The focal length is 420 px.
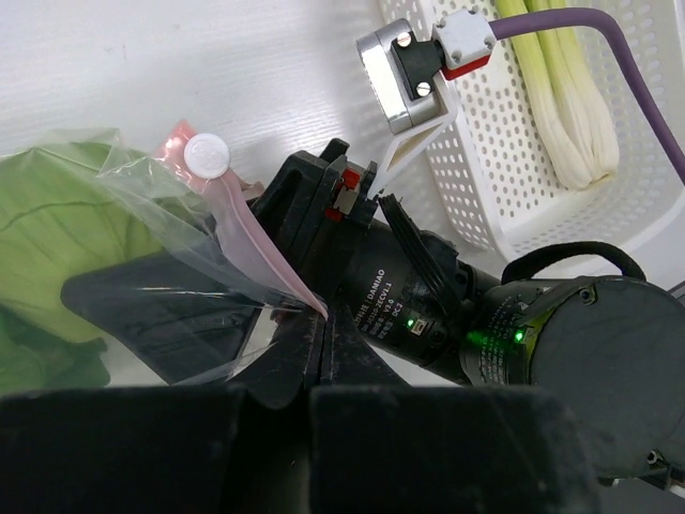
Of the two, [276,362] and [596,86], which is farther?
[596,86]

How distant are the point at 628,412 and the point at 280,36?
0.309 metres

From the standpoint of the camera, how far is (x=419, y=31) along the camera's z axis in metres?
0.269

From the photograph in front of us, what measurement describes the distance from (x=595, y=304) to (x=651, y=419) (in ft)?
0.120

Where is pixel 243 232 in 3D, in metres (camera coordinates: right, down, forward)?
(-0.034, -0.010, 0.142)

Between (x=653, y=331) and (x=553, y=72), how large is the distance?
1.043 feet

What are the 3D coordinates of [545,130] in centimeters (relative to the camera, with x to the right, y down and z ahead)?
(18.3, -12.2, 38.2)

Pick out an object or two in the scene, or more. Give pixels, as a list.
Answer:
- white slider (207,156)

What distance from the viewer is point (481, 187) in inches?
11.02

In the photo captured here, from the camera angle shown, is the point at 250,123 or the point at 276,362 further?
the point at 250,123

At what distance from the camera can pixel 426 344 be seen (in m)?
0.176

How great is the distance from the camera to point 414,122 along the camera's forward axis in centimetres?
16.3

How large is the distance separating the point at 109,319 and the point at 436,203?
0.895 ft

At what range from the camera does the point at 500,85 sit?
0.376 metres

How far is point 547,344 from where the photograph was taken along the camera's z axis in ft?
0.380

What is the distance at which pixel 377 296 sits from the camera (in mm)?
172

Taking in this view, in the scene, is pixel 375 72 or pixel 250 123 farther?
pixel 250 123

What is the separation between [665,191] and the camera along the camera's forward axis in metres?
0.362
